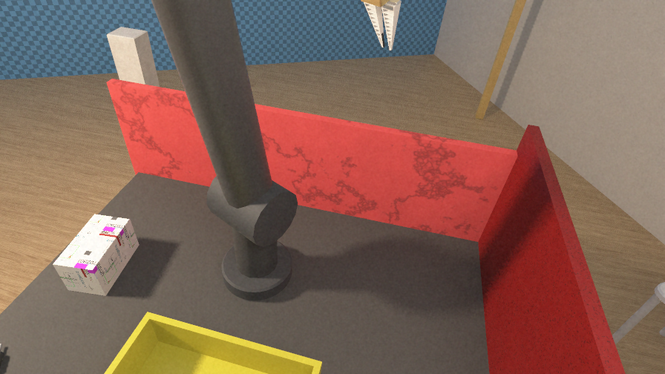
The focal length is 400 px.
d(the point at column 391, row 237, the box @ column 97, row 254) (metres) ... 0.602
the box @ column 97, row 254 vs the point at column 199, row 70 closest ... point at column 199, row 70
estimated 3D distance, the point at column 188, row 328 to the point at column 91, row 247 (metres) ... 0.267
